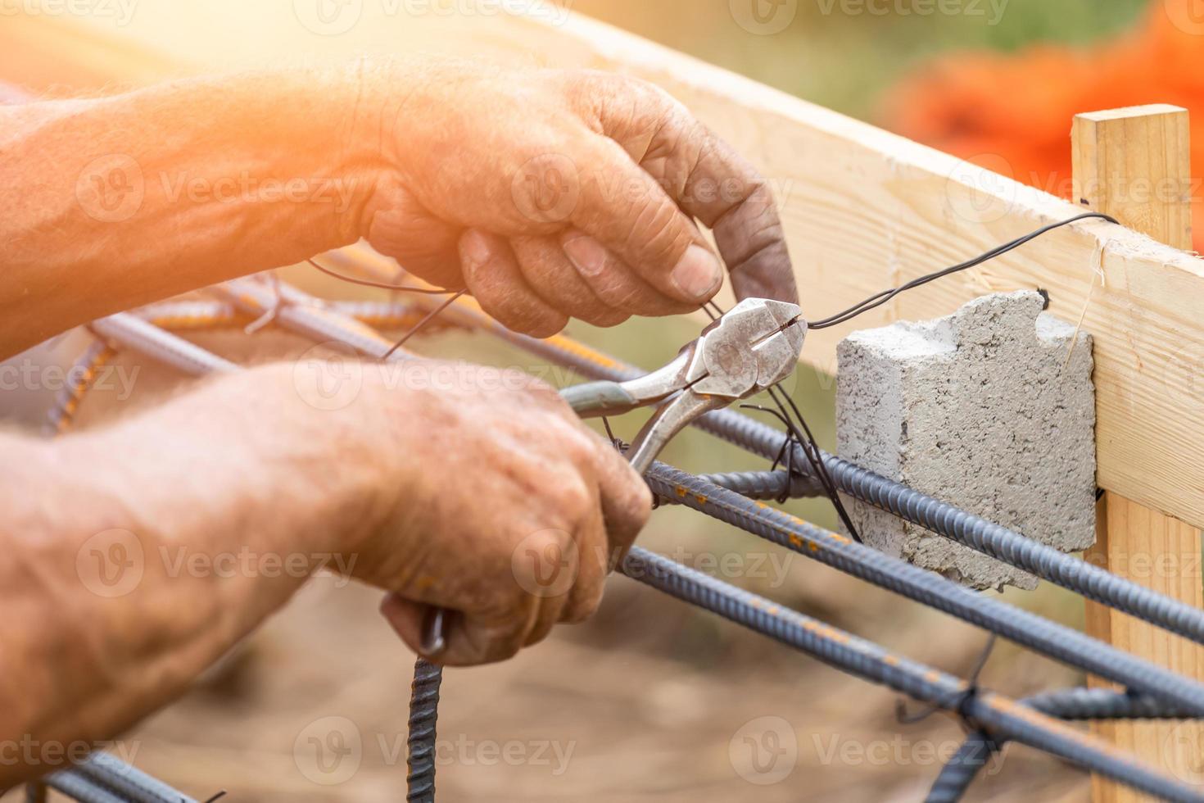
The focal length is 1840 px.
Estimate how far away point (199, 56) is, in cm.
103.6
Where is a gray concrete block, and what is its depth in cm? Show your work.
Pixel: (974, 428)
Edge pixels: (899, 324), (1063, 551)
Apparent size = √((1063 − 899)² + (551 − 324)²) = 280 px
Actual size ≈ 11.0 cm
Distance from the camera = focal length × actual size ÷ apparent size = 1840 × 11.0 ÷ 280 = 72.3 cm
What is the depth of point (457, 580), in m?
0.585
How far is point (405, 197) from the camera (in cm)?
75.9
